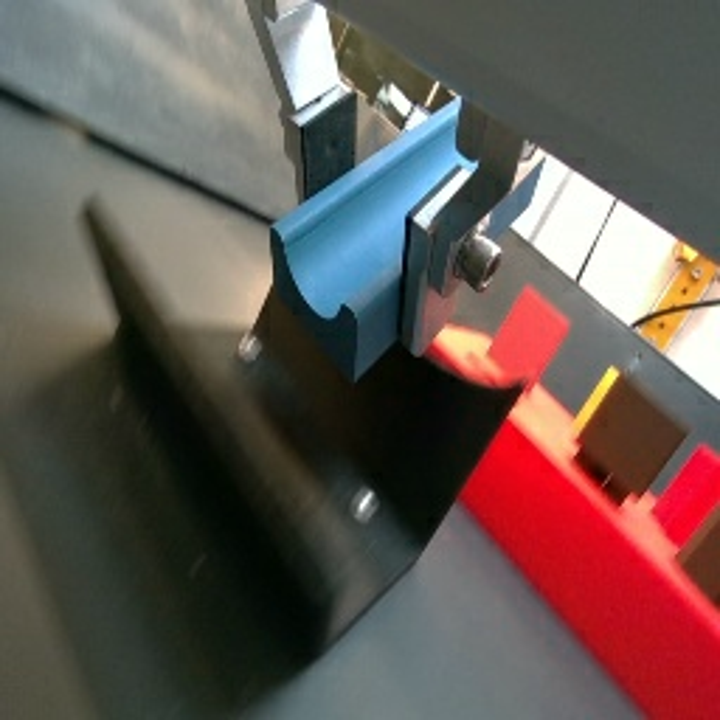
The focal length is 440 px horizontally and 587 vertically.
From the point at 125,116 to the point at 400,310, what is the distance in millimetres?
280

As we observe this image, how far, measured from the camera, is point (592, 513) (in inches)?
9.02

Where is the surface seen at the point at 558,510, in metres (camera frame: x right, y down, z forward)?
(0.112, 0.061, 0.237)

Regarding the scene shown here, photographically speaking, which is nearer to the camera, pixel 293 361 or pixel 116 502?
pixel 116 502

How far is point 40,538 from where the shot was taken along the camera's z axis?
0.100 meters

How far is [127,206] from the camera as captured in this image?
0.258 metres

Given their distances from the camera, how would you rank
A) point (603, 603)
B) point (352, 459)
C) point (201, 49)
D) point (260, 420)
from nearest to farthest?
1. point (260, 420)
2. point (352, 459)
3. point (603, 603)
4. point (201, 49)

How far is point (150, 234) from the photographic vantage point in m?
0.250

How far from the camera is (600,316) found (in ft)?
1.785

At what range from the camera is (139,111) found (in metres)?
0.320

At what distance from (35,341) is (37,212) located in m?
0.079

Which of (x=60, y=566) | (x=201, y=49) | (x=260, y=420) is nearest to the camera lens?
(x=60, y=566)

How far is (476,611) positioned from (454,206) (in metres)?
0.142

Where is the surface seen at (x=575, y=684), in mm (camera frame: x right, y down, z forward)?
(102, 112, 199)

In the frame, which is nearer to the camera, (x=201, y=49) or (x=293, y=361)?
(x=293, y=361)

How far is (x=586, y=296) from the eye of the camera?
0.554 m

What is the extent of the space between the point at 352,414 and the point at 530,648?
0.369 ft

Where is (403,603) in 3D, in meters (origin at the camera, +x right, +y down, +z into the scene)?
(0.019, 0.069, 0.165)

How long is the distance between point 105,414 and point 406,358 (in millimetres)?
113

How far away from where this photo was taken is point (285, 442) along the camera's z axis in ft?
0.572

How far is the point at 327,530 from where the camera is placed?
0.505 feet

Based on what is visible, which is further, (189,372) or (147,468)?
(147,468)

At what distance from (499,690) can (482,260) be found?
0.128 meters
